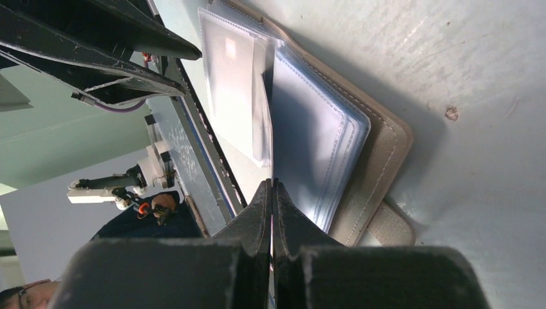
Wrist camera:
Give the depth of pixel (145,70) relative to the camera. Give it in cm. 18.5 cm
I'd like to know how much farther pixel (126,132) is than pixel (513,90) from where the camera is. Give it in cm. 171.5 cm
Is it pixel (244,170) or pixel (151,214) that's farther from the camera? Pixel (151,214)
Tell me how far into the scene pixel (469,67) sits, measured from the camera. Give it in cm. 7.3 cm
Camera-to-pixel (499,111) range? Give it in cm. 7.1 cm
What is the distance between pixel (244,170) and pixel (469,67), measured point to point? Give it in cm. 21.4 cm
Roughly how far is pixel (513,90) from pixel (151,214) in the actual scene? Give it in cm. 115.8 cm
